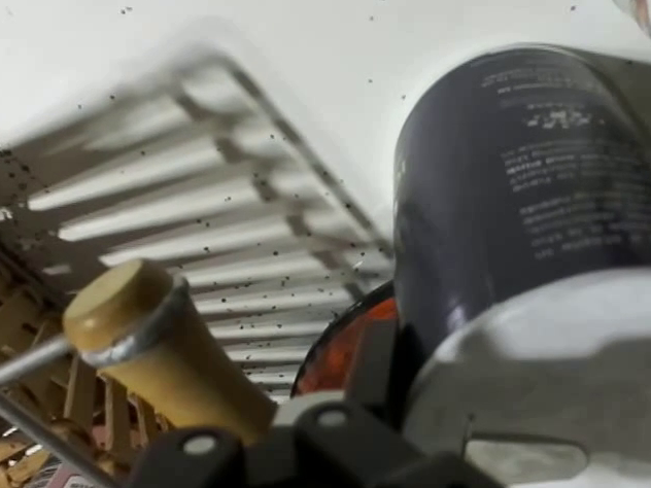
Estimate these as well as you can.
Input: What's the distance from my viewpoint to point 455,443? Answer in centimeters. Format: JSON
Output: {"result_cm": 13.4}
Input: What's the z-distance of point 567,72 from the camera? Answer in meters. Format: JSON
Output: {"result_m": 0.202}
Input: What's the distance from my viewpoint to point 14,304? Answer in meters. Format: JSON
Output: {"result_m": 0.264}
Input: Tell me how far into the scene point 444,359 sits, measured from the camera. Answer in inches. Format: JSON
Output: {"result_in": 5.0}
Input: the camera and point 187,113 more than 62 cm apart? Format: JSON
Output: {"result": false}
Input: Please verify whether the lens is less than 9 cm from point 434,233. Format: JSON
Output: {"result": false}
